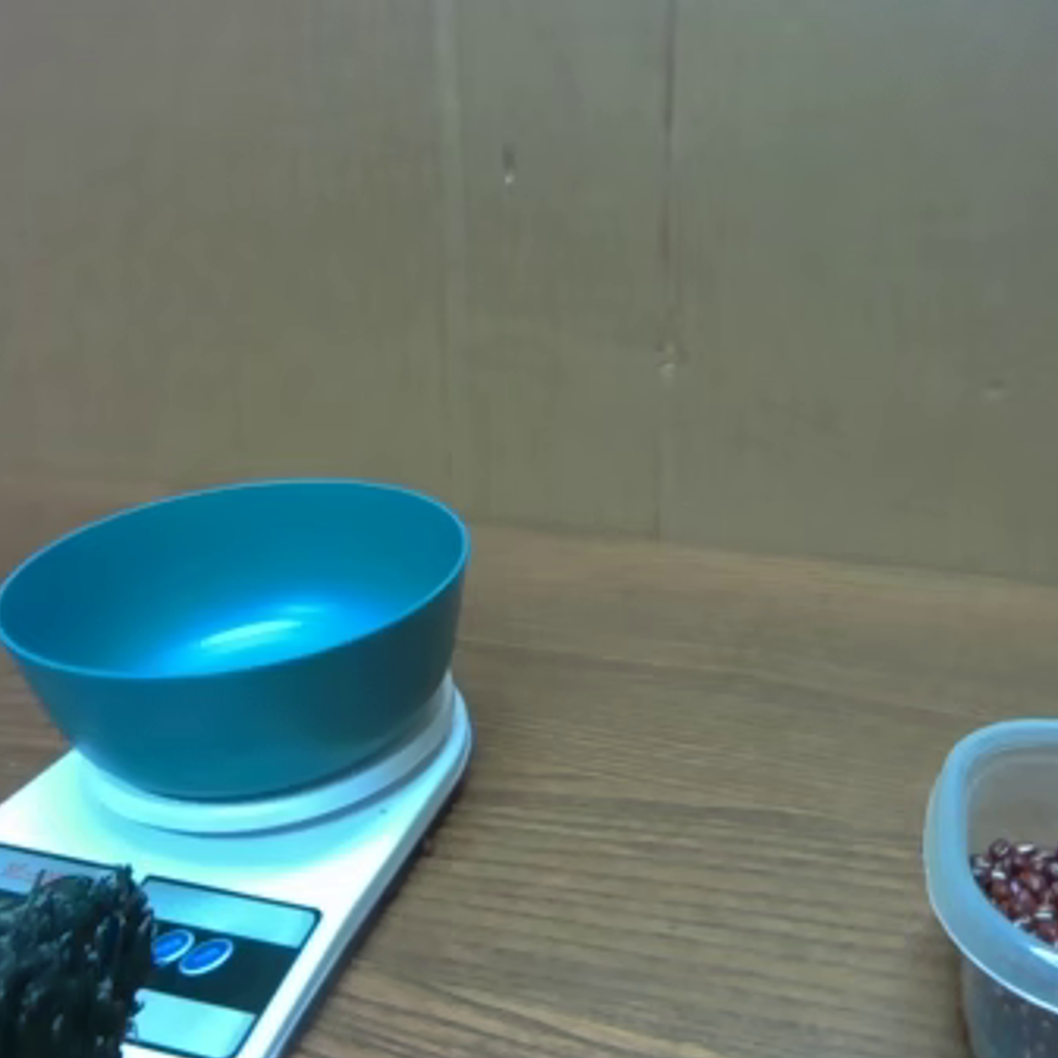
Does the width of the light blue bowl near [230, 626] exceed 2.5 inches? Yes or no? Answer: yes
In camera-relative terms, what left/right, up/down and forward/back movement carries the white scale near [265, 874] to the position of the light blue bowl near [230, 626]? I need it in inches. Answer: left 2.1 inches / up 3.0 inches / forward 4.2 inches
